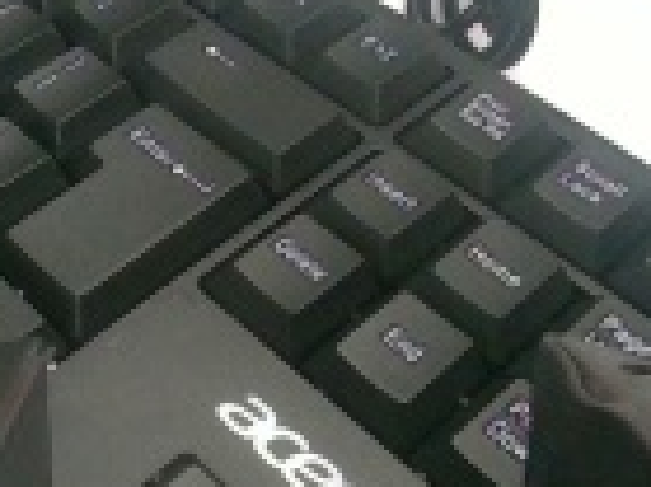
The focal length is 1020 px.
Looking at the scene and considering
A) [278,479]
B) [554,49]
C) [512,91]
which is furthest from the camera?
[554,49]

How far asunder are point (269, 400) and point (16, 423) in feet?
0.18

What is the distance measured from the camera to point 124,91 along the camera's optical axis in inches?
6.34

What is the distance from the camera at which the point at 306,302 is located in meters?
0.14

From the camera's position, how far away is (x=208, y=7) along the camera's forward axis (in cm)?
18.0

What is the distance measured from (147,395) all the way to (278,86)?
0.189ft

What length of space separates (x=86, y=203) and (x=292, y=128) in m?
0.03

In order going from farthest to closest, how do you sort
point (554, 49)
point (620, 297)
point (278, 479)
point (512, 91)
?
point (554, 49) > point (512, 91) > point (620, 297) > point (278, 479)

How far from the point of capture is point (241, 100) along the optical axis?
0.526 feet

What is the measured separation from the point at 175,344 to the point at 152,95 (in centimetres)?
4.9

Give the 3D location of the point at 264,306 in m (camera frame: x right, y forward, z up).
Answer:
(-0.008, 0.136, -0.009)

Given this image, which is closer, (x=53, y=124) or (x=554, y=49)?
(x=53, y=124)

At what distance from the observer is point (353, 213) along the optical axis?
0.15 m

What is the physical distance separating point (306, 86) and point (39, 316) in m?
0.06

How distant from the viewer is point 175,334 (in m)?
0.14

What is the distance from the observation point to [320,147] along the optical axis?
0.516ft

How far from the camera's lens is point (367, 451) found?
12.7 centimetres

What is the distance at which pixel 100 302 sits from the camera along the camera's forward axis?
13.6 centimetres

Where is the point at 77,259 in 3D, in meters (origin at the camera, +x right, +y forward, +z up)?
(-0.034, 0.138, -0.002)

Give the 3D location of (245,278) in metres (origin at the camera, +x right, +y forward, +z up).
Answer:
(-0.011, 0.138, -0.005)

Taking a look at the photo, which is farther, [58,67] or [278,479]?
[58,67]

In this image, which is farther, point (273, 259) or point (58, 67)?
point (58, 67)

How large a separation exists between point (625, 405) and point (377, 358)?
0.165 ft
